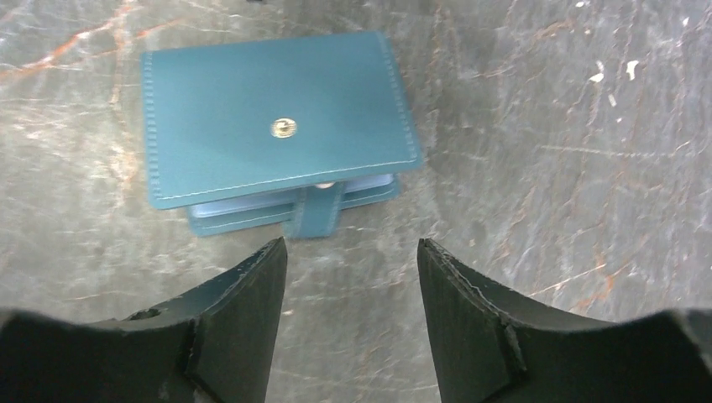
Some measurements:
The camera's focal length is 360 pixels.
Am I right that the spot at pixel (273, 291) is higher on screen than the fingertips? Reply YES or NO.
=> NO
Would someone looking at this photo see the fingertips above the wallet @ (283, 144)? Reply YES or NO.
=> NO
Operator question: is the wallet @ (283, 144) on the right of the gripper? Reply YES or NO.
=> NO
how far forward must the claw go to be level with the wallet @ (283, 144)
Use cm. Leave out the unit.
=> 2.5
